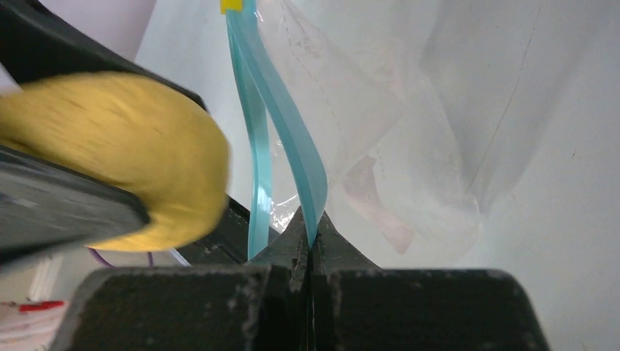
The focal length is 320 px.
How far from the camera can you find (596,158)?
278 millimetres

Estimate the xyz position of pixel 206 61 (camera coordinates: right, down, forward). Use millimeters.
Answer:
(-183, -199, 541)

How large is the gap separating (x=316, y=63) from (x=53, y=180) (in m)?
0.388

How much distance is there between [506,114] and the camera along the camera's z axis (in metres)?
0.316

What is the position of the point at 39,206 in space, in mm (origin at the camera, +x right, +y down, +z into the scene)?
(-79, 9, 90)

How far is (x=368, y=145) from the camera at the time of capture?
1.262 feet

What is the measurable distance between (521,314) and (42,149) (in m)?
0.123

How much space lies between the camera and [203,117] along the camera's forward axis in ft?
0.396

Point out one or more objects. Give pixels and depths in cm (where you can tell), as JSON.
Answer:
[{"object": "zipper", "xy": [289, 124]}, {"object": "bag", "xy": [424, 146], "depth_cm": 35.2}, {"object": "pear", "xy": [131, 161], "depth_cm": 10.0}]

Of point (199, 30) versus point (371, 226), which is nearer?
point (371, 226)

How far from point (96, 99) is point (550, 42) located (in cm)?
37.9

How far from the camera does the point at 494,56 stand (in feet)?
1.070

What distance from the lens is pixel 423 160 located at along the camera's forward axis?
1.154 ft

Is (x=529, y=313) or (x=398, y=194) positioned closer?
(x=529, y=313)

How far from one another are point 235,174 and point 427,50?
31.5 centimetres

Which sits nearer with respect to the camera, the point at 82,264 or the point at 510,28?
the point at 510,28

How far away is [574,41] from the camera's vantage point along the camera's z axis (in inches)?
11.59

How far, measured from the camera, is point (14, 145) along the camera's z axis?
9.8 cm
